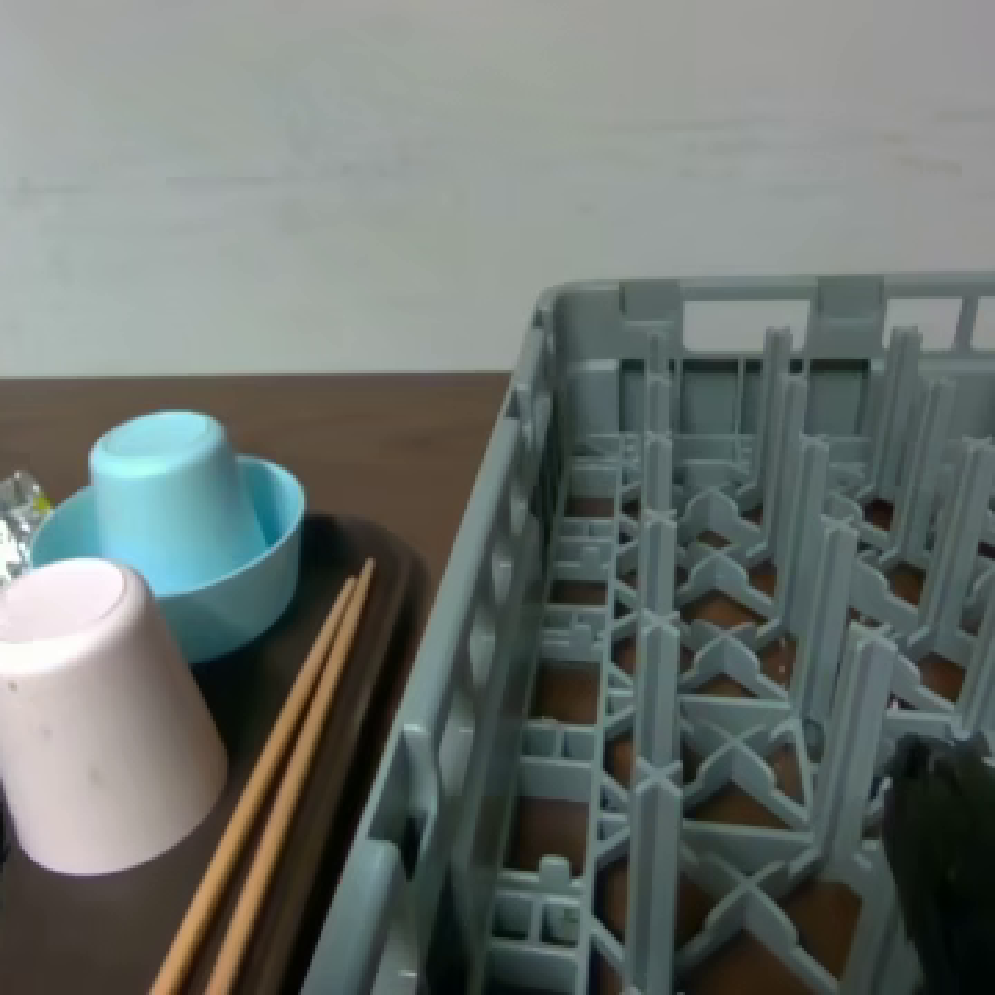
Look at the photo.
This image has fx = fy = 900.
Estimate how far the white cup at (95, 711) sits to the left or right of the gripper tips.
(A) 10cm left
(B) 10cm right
(A)
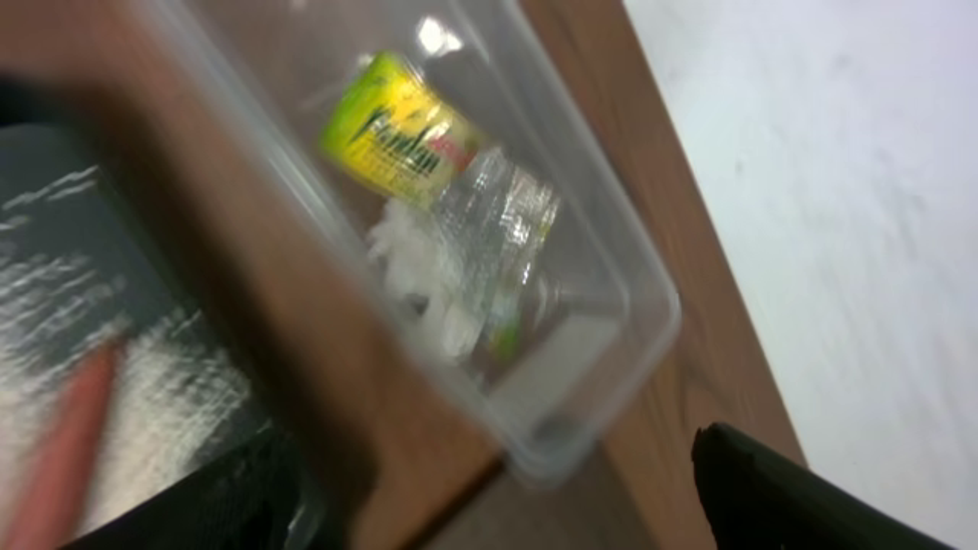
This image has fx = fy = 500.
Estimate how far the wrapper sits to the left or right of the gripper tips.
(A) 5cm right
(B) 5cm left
(B)
